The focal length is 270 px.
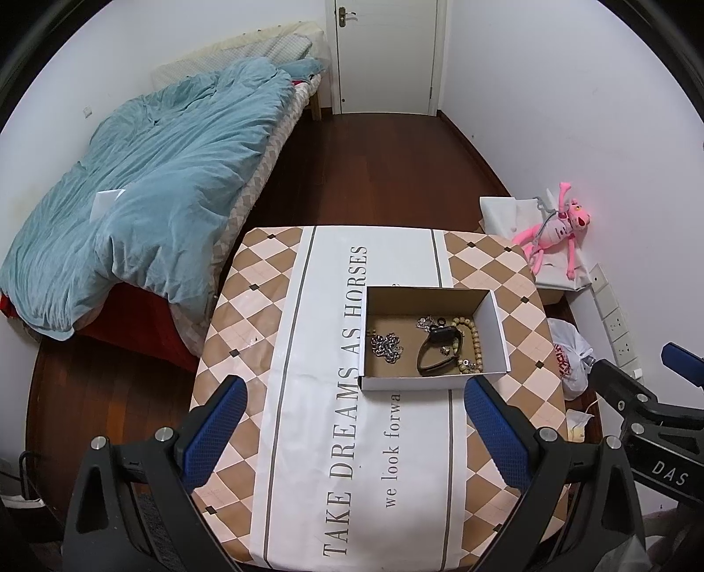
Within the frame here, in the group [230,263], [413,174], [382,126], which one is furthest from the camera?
[382,126]

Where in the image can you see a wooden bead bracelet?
(473, 337)

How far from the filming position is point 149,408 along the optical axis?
0.72 metres

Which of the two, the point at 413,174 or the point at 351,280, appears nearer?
the point at 351,280

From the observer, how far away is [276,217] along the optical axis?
1207 millimetres

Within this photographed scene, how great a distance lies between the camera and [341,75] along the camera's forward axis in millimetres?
1657

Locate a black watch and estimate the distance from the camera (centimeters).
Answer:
[440,350], 36.6 centimeters

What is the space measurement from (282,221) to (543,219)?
113.2cm

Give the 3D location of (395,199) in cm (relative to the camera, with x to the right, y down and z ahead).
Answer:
(20.6, -48.9, 125.8)

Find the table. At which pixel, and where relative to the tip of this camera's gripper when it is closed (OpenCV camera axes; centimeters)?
(273, 335), offset (-11.9, 1.8, 25.6)

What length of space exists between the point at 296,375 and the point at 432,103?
2.51m

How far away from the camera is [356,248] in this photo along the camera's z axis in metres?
0.48

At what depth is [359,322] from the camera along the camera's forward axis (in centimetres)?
39.6

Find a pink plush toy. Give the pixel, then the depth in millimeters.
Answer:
(557, 231), 723 millimeters

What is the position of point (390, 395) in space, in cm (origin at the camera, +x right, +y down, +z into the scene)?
(4.8, 12.6, 33.7)

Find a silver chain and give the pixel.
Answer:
(387, 346)

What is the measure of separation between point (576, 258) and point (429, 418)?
2.783ft

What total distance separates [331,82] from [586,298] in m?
2.30

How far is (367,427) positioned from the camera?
12.39 inches

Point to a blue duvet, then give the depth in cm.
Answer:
[145,185], 36.7 cm

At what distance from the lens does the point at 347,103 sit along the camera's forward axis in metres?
1.90

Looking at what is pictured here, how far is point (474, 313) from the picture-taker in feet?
1.26

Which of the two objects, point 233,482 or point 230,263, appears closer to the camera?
point 233,482
